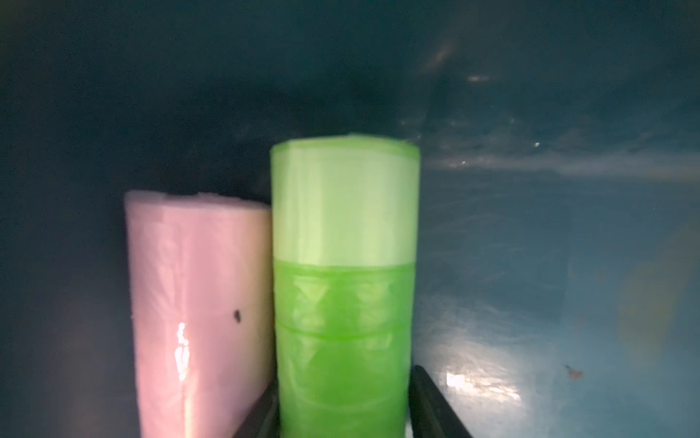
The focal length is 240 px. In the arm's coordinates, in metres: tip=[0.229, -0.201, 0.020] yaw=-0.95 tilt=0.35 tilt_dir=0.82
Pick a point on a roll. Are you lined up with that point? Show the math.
Roll: pixel (200, 248)
Where the gripper would land: (346, 363)
Error right in the picture ~ -0.036 m
Error up in the picture ~ 0.051 m
Picture right, in the arm's axes = (cos(yaw), sin(yaw)) = (cos(-0.95), sin(-0.95)) = (0.582, -0.813)
Picture up, in the arm's axes = (-sin(yaw), cos(yaw)) = (0.813, 0.582)
Move = error right * picture right + error up * picture up = -0.036 * (0.582, -0.813) + 0.051 * (0.813, 0.582) = (0.021, 0.059) m
New position = tip + move = (0.229, -0.201) + (0.021, 0.059) = (0.250, -0.142) m
Length of the move = sqrt(0.021**2 + 0.059**2) = 0.063 m
Lined up (within 0.02 m)? 0.063 >= 0.02, so no
